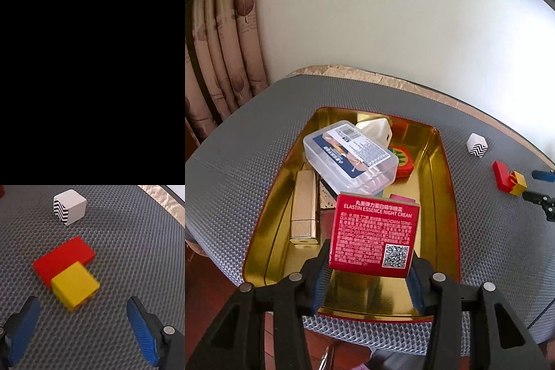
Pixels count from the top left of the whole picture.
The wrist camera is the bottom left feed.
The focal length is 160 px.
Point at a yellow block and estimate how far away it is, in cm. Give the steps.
Location: (75, 284)
Edge pixels: (62, 270), (86, 300)
Span in the image = √((86 - 62)² + (300 - 270)²) = 38 px
Physical span ≈ 3.4 cm
Distance = focal length · physical span / span in the image = 160 · 3.4 / 38 = 14.3 cm
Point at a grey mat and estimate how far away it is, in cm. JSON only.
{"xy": [110, 340], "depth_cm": 14.8}
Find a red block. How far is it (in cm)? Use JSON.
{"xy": [64, 257], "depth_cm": 16.7}
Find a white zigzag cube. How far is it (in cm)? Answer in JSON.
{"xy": [70, 207], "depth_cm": 19.0}
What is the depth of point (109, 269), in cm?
18.8
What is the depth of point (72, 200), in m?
0.197
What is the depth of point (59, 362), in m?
0.132
